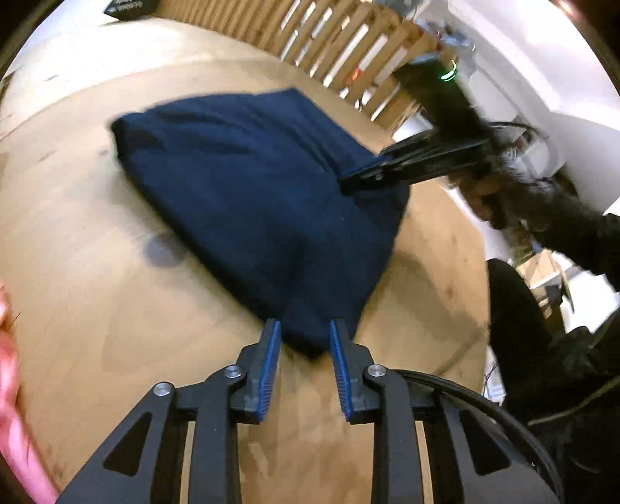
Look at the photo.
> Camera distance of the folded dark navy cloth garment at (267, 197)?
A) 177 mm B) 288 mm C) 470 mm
A
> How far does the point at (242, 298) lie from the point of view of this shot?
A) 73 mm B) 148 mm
B
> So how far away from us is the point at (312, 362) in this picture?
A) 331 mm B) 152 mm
B
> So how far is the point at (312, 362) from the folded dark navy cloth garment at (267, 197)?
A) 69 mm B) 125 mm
B
